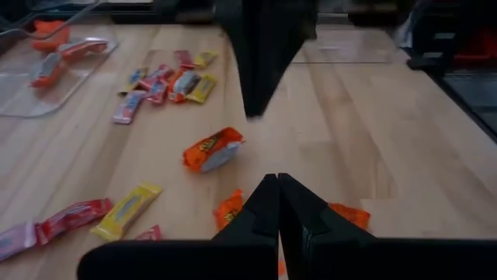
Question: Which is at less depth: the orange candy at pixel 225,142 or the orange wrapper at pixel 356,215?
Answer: The orange wrapper

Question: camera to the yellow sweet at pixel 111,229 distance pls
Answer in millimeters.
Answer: 211mm

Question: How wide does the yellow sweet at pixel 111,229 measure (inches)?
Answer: 0.8in

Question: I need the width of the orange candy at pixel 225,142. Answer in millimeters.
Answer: 32mm

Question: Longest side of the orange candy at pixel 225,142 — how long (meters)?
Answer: 0.066m

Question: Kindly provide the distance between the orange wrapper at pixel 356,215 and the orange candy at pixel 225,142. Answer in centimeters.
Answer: 14.2cm

